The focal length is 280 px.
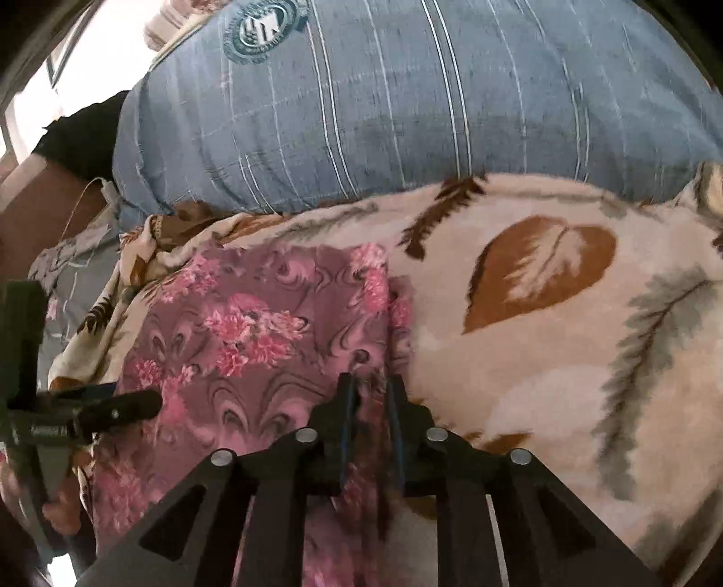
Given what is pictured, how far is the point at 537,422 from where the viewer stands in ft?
0.333

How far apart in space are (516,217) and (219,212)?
417 mm

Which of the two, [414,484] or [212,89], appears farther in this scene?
[212,89]

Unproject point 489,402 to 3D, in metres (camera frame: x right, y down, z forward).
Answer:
(0.060, 0.045, 0.116)

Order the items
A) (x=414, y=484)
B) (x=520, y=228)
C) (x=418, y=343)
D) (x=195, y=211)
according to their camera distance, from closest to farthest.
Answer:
(x=414, y=484)
(x=418, y=343)
(x=520, y=228)
(x=195, y=211)

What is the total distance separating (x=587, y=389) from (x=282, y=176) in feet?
1.300

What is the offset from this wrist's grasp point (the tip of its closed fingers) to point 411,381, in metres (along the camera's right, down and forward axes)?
(0.024, 0.001, 0.006)

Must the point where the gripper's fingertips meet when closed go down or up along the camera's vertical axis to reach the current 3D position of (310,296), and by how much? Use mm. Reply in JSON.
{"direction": "up", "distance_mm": 42}

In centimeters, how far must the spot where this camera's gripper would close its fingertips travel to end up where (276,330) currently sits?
5.3

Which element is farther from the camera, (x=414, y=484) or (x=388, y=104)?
(x=388, y=104)

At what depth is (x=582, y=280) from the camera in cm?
14.4

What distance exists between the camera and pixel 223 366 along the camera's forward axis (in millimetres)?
130

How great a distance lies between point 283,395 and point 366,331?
49mm

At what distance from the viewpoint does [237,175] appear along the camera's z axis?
35.5cm

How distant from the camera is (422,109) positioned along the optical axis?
10.26 inches

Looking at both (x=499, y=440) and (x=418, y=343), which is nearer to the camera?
(x=499, y=440)

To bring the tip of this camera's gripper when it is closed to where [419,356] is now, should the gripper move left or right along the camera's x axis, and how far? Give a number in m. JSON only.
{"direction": "right", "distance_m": 0.030}

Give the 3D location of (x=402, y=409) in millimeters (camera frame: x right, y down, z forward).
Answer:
(15, 36, 93)

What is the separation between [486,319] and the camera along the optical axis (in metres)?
0.147

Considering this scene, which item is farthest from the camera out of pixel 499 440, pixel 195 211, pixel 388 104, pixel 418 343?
pixel 195 211

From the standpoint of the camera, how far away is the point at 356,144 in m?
0.302

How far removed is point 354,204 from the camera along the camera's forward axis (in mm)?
327

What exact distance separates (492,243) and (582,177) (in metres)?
0.209

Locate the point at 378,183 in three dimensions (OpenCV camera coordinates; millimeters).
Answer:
(22, -154, 322)

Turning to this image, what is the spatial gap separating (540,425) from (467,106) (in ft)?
1.056

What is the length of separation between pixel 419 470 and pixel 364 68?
38.9cm

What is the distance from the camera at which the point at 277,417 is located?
11.2cm
